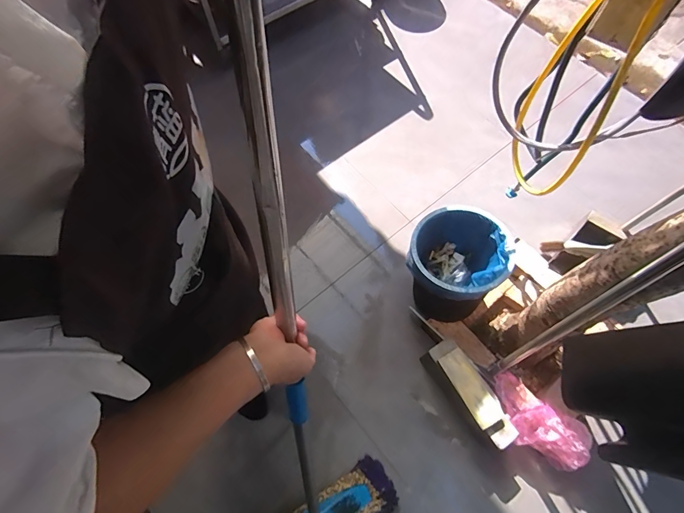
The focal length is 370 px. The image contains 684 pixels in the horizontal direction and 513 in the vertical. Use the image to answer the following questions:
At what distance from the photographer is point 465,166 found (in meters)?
1.483

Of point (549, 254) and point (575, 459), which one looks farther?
point (549, 254)

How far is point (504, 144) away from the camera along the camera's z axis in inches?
60.00

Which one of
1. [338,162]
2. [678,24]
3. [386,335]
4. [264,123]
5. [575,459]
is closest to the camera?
[264,123]

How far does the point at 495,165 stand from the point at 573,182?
349 millimetres

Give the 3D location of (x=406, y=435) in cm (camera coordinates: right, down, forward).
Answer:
(19.6, 54.2, 112.2)

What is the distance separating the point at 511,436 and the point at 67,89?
3.734 ft

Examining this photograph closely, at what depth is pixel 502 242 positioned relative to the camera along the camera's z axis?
102.6cm

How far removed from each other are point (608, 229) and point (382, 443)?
3.416 ft

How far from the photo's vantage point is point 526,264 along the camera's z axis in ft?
4.434

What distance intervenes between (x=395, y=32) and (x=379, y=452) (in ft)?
6.092

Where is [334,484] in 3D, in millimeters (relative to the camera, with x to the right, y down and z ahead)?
(-20, 637, 1034)

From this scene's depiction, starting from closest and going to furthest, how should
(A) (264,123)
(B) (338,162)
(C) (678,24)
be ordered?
(A) (264,123) → (B) (338,162) → (C) (678,24)

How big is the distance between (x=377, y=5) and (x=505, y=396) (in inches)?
77.56

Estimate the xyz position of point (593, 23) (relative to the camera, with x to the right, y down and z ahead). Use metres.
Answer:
(0.431, -0.399, 0.633)

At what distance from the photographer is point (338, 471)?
3.475 feet

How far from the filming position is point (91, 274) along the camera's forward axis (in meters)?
0.176

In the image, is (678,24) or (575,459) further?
(678,24)

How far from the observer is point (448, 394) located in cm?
115.6

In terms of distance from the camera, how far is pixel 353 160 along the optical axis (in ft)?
5.015

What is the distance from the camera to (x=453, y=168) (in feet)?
4.888

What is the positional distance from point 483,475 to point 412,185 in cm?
101.8

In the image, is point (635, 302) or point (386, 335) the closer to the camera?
point (635, 302)
